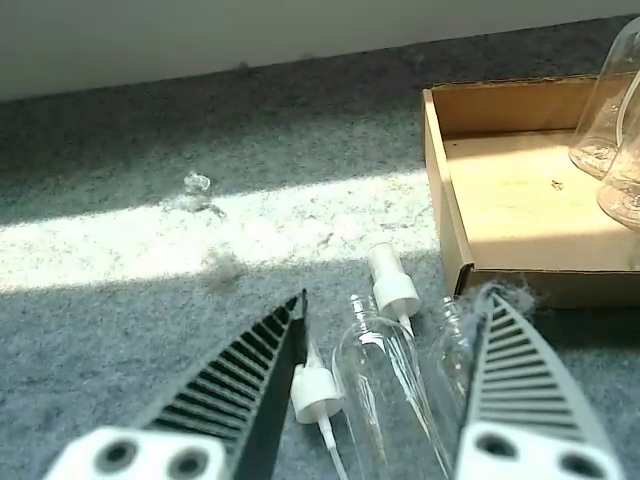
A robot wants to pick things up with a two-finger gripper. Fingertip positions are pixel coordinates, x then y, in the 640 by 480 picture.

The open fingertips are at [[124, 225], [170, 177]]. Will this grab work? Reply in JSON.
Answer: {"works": false, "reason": "misses"}

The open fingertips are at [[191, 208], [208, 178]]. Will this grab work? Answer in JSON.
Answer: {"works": true}

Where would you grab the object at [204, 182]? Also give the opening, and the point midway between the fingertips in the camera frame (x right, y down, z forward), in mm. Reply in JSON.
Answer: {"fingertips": [[156, 205], [241, 183]], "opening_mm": 60, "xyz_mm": [-83, -32, 315]}

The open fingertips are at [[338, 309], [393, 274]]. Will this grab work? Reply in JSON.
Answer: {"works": false, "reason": "finger_hits_object"}

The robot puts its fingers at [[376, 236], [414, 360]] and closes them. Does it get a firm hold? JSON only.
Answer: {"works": true}

